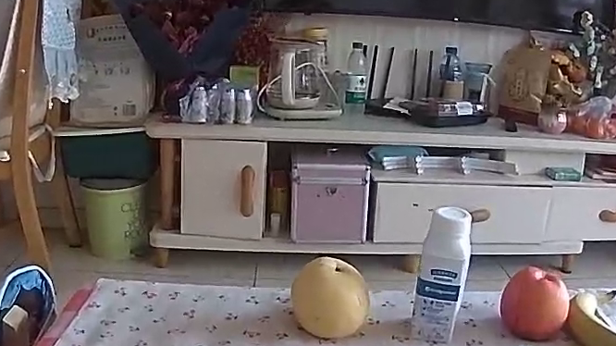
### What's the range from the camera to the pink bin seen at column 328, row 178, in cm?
155.6 cm

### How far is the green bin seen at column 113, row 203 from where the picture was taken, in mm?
1682 mm

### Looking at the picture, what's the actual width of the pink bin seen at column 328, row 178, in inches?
8.3 in

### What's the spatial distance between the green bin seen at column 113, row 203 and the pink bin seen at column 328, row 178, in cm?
65.2 cm

